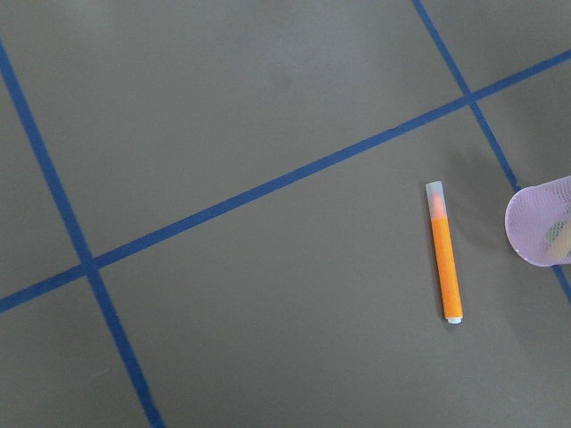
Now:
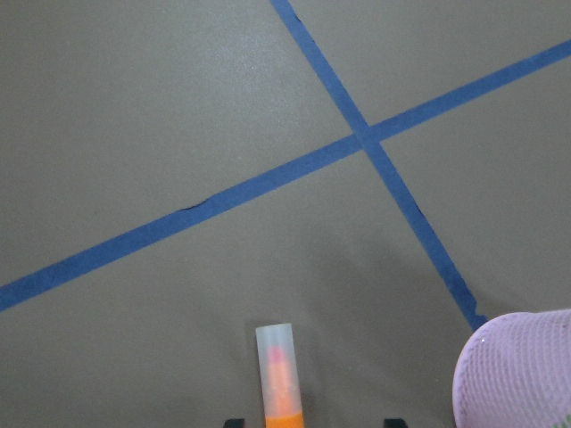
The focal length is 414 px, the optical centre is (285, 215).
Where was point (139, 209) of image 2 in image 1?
[370, 128]
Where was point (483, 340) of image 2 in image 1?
[519, 196]
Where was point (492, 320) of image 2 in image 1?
[524, 188]
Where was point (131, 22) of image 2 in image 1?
[356, 29]
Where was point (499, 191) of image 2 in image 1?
[531, 129]
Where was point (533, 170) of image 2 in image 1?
[548, 120]
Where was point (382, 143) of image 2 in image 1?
[477, 101]
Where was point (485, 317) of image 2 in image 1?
[520, 187]
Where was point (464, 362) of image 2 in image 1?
[510, 205]
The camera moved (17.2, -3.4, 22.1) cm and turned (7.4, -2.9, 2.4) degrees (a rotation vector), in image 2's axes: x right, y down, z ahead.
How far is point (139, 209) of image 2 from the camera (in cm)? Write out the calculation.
In image 1: (370, 128)
Lens distortion: small
With the camera's turn undone = (370, 128) rotated by (-7.4, 2.9, -2.4) degrees = (388, 178)
Shift in x = 388 - 139 = 249 px
Pixels from centre = 388 - 285 = 103 px
Depth = (focal length · move right - pixels from centre · move ahead) / shift = (414 · 17.2 - 103 · 22.1) / 249 = (7120.8 - 2276.3) / 249 = 4844.5 / 249 = 19.5 cm
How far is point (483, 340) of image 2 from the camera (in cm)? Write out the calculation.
In image 1: (519, 196)
Lens distortion: small
With the camera's turn undone = (519, 196) rotated by (-7.4, 2.9, -2.4) degrees = (548, 239)
Shift in y = 239 - 340 = -101 px
Pixels from centre = 239 - 215 = 24 px
Depth = (focal length · move down - pixels from centre · move ahead) / shift = (414 · (-3.4) - 24 · 22.1) / (-101) = (-1407.6 - 530.4) / (-101) = -1938 / (-101) = 19.2 cm
